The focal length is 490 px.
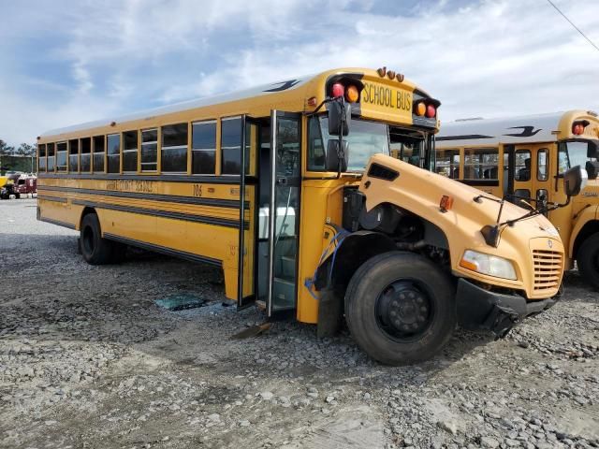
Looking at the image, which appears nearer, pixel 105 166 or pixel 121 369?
pixel 121 369

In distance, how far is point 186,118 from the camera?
5.59 metres

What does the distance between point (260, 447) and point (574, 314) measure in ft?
13.5

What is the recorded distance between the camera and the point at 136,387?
3439mm

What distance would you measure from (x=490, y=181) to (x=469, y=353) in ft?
15.2

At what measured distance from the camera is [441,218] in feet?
11.3

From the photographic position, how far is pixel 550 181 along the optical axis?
718 cm

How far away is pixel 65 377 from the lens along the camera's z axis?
3592 millimetres

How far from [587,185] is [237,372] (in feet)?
18.0

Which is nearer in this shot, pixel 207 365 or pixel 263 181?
pixel 207 365

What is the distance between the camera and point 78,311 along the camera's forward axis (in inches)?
208

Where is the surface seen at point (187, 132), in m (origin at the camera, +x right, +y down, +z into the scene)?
(-1.26, -1.04, 5.57)

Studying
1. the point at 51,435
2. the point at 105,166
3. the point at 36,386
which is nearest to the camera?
the point at 51,435

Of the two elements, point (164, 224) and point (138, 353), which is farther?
point (164, 224)

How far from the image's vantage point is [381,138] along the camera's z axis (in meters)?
4.51

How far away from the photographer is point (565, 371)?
3.70 m

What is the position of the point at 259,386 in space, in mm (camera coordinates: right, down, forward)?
(-280, 1142, 3469)

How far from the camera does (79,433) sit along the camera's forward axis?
9.30ft

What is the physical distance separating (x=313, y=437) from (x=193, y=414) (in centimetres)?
78

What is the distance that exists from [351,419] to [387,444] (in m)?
0.32

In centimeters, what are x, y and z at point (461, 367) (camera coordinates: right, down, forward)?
(124, 109, 376)

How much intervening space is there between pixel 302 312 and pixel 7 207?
22.7 m

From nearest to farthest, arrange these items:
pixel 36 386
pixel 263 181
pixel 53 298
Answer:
pixel 36 386 < pixel 263 181 < pixel 53 298
